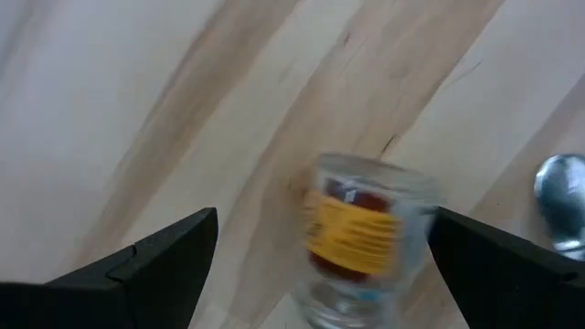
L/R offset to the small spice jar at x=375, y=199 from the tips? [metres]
0.014 to the right
